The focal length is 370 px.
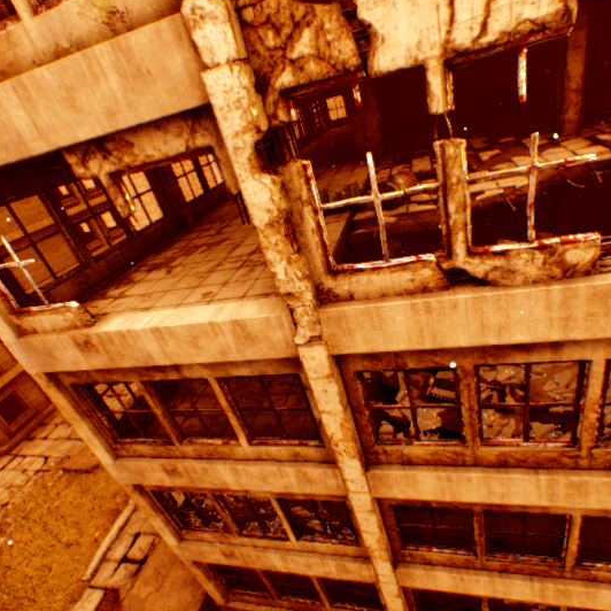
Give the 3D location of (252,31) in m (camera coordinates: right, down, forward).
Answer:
(-0.45, -2.34, 3.13)

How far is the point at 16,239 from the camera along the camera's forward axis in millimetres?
21643

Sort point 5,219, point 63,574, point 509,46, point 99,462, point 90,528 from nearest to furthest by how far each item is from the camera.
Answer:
point 509,46, point 63,574, point 90,528, point 99,462, point 5,219

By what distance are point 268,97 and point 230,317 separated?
2583 mm

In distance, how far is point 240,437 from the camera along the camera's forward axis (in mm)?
6276

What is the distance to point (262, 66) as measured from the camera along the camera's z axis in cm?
325

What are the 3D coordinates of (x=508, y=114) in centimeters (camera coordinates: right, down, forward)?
(758, -715, 1313)

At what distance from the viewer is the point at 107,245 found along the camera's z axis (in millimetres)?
27574

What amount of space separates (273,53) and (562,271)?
3391 mm

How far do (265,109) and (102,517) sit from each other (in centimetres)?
1620

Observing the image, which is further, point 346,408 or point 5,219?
point 5,219

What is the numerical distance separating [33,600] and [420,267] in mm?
16704

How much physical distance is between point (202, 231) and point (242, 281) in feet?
13.8

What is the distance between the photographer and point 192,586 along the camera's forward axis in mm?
10954

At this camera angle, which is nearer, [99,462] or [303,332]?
[303,332]

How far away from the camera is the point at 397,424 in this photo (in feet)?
21.0

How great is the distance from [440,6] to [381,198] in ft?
5.10

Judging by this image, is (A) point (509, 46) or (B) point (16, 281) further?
(B) point (16, 281)

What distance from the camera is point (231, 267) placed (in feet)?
21.7

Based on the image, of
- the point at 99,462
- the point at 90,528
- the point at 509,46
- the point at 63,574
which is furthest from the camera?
the point at 99,462

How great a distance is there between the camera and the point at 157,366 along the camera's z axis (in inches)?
229

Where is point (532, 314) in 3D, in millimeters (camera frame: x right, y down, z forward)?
(2363, 86, 3684)

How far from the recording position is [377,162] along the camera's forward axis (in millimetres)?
11884
